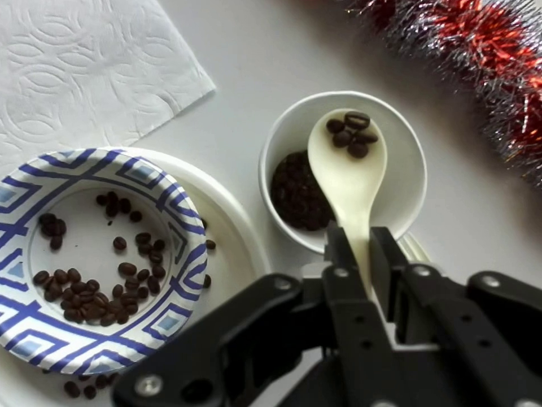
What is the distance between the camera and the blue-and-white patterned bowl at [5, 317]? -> 10.8 inches
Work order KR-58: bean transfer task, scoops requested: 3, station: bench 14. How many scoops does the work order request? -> 3 scoops
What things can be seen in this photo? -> A black gripper, a pale spoon, a white cup, dark beans, a blue-and-white patterned bowl on a white plate, a white paper napkin and red and silver tinsel are in view.
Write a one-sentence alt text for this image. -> A black robotic gripper holds a pale spoon carrying a few dark beans over a white cup, beside a patterned bowl of more beans.
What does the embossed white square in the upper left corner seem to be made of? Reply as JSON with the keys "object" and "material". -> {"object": "embossed white square", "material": "paper"}
